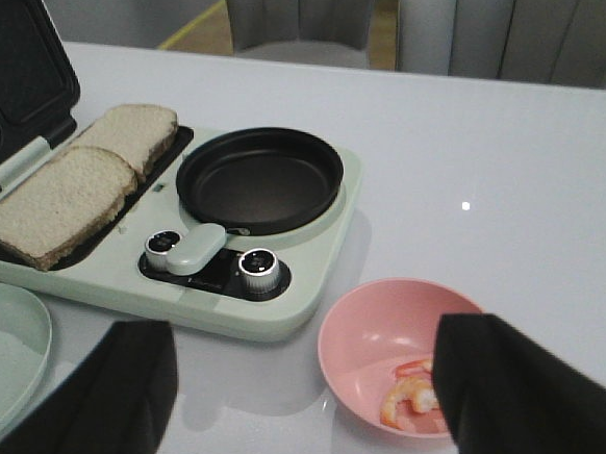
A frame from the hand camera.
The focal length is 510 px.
Measured from the camera, point <573, 41> is 109.8 centimetres away.
The photo places point <408, 244> at a depth of 53.3 centimetres.
Between point <389, 229> and point <180, 235>, the one more in the foreground is point <180, 235>.
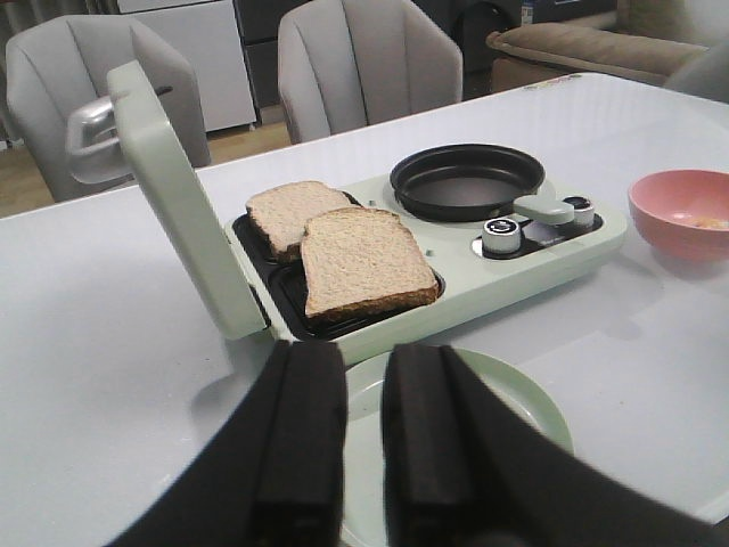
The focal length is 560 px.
Measured from the camera, point <185, 451> is 42.2 centimetres away.
The photo places point <701, 443> at a depth of 38.5 centimetres.
Between point <62, 474> and point <571, 234>, the one more in the foreground is point <62, 474>.
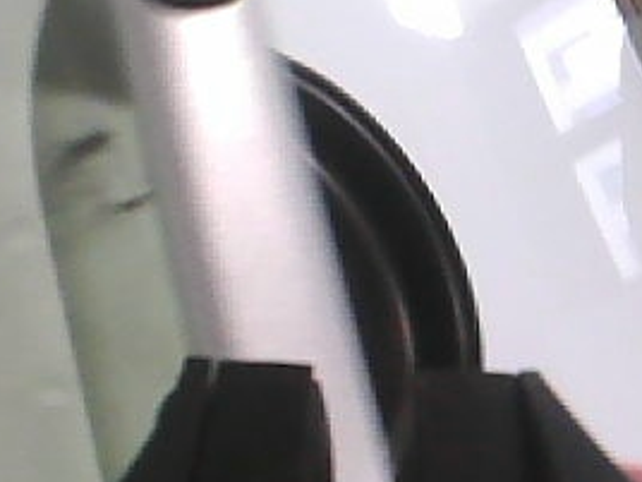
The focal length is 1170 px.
Measured from the camera, point <389, 166> is 43.6 centimetres away.
The photo places point <152, 257> at a depth of 22.1 centimetres.
Between point <379, 130> and point <389, 478>, the one more in the foreground is point <389, 478>.
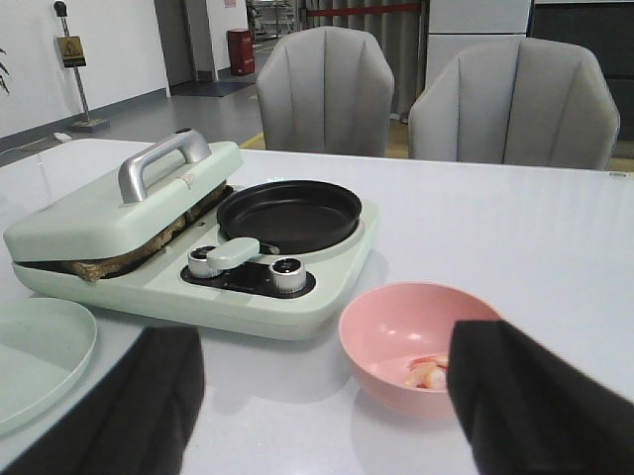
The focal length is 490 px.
Measured from the camera, point <305, 456> is 35.4 centimetres away.
The photo places point <58, 435> at a depth of 6.8 centimetres.
Between point <443, 184> and point <203, 241>, the one more in the foreground is point <203, 241>.
